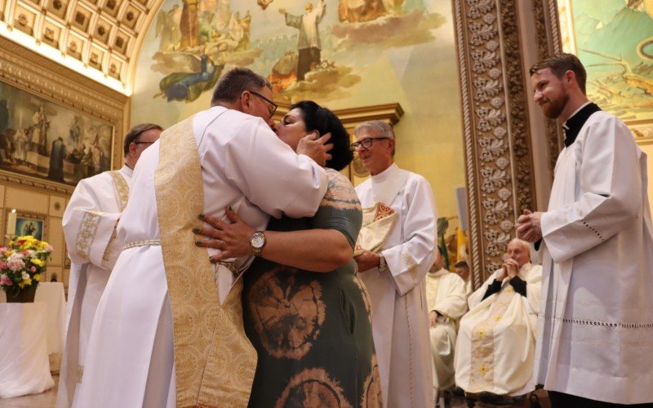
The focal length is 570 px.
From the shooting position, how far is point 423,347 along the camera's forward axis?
307 centimetres

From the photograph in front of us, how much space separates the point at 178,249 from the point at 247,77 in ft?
2.25

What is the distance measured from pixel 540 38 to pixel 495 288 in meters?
2.47

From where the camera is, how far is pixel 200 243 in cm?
156

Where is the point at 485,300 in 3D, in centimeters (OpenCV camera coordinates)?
(149, 91, 534)

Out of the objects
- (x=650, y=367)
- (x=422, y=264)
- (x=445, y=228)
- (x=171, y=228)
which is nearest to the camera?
(x=171, y=228)

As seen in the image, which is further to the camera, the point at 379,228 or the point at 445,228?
the point at 445,228

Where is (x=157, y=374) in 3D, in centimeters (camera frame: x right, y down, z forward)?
(-44, 44, 147)

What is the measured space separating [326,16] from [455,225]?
6329mm

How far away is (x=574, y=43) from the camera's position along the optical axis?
13711 mm

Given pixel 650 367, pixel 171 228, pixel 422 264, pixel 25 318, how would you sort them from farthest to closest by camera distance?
pixel 25 318
pixel 422 264
pixel 650 367
pixel 171 228

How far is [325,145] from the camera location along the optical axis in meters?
2.03

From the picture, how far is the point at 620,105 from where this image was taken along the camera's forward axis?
13766mm

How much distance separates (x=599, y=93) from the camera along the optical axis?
45.6ft

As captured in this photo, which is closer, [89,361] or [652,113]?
[89,361]

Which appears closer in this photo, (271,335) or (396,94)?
(271,335)

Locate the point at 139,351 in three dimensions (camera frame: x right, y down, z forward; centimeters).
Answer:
(-48, 38, 148)

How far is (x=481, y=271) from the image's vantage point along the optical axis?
5.53m

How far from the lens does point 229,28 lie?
1527 centimetres

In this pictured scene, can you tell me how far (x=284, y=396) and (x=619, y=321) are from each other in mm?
1396

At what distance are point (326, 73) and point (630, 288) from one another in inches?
489

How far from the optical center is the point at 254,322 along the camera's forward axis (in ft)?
5.29

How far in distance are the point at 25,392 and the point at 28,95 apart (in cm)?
861
